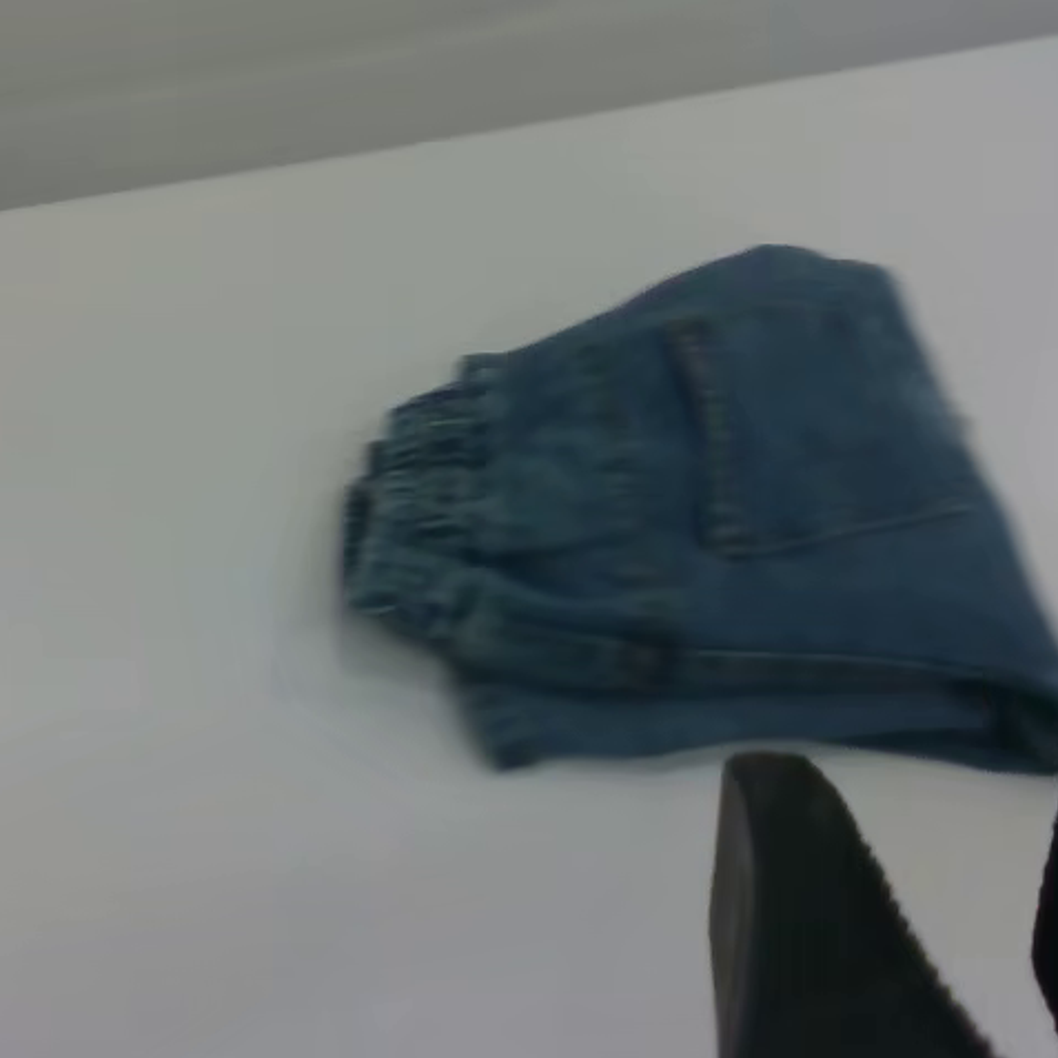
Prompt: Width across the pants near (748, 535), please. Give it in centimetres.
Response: 28.4 centimetres.

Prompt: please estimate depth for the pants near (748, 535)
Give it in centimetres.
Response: 55.8 centimetres.

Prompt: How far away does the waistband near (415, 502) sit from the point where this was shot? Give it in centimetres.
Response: 56.1 centimetres.

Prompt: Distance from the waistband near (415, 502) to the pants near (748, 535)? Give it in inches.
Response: 5.4 inches.

